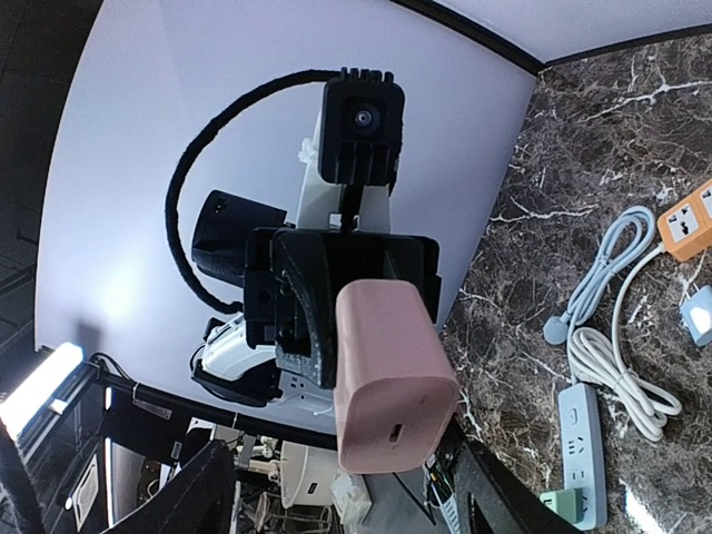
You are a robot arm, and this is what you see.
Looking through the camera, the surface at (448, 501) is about 55.3 centimeters away.
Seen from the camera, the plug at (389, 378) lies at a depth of 8.2 centimeters.
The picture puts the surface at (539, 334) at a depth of 51.2 centimeters.
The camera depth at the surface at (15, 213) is 215.2 centimeters.
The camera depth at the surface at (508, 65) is 70.8 centimeters.
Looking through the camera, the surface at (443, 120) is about 72.7 centimeters away.
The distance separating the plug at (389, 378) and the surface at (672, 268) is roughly 42.5 centimeters.
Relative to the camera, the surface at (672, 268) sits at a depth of 31.7 centimeters.
